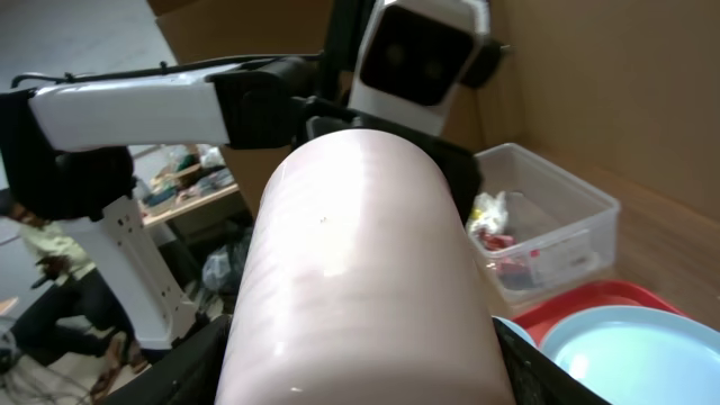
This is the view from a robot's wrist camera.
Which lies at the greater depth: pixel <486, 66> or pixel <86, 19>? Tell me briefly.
The more distant is pixel <86, 19>.

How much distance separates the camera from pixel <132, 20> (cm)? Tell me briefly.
216 centimetres, roughly.

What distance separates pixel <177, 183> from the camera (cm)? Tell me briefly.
Roughly 210 centimetres from the viewpoint.

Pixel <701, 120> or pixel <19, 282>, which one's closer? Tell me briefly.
pixel <701, 120>

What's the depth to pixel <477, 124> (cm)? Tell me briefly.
97 centimetres.

